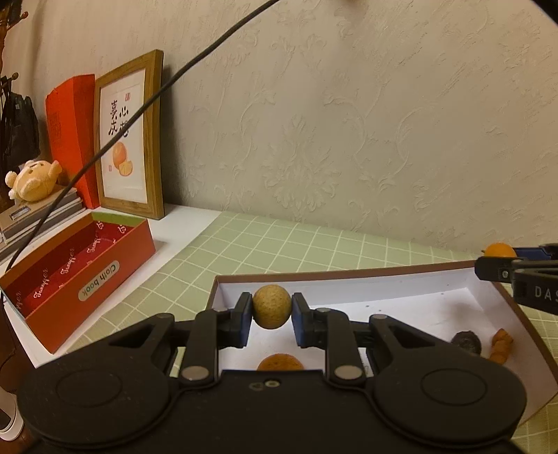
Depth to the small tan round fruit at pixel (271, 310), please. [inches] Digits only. 5.3
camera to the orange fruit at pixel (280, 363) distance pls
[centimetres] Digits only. 18.7
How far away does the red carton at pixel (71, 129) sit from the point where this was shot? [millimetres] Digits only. 476
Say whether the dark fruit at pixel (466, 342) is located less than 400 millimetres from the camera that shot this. Yes.
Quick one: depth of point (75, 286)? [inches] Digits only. 9.5
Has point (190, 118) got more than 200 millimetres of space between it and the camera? Yes.
